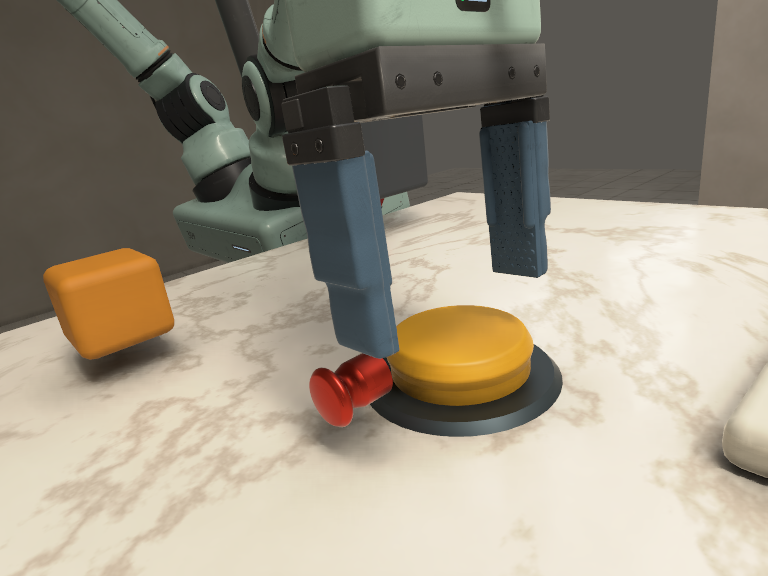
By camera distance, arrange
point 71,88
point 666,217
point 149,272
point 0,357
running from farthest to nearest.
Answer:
point 71,88 → point 666,217 → point 0,357 → point 149,272

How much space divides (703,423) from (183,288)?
44.3 cm

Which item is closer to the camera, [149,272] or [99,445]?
[99,445]

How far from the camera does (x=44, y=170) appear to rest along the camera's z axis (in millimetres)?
2906

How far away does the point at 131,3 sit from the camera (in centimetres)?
304.6

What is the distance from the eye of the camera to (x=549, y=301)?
14.15 inches

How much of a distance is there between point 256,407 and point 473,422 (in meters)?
0.120

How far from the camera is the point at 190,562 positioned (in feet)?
0.595

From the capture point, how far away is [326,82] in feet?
0.571

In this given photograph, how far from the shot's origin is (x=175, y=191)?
11.216ft

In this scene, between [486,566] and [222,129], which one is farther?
[222,129]

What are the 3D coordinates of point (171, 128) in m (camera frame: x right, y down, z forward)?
(-0.404, -0.303, 0.947)

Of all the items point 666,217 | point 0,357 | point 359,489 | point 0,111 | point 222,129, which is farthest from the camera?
point 0,111

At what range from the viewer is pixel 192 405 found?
0.932ft

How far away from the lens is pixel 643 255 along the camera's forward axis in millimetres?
426

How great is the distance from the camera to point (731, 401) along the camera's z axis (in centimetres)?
23.0

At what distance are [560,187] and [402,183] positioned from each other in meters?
4.537

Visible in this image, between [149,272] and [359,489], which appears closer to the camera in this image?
[359,489]

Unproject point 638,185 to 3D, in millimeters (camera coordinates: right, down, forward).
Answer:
(2249, -906, 4404)

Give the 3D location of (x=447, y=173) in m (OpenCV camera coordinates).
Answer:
(0.827, -1.492, 6.493)

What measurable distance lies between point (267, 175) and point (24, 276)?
115.12 inches

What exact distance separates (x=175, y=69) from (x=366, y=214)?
0.907 m

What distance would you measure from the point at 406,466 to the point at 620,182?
16.495 feet
